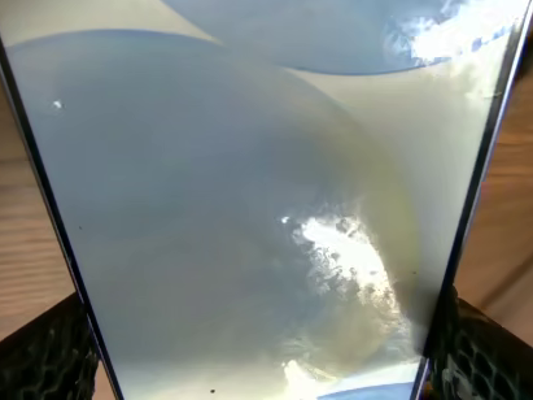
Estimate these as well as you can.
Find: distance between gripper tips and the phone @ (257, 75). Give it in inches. 2.3 inches
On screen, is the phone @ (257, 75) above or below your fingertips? above
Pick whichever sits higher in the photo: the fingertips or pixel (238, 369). the fingertips
